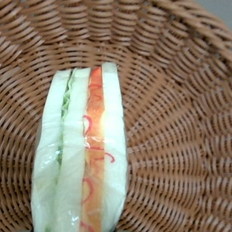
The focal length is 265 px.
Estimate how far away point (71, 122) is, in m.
0.150
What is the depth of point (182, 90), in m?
0.227
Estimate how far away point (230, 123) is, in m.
0.211
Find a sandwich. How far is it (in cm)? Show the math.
Location: (81, 172)
Edges: (32, 179), (127, 179)
Apparent size = 127 − 32 = 95 px
Physical size ≈ 5.0 cm
Distance = focal length × physical size / apparent size = 265 × 5.0 / 95 = 13.9 cm
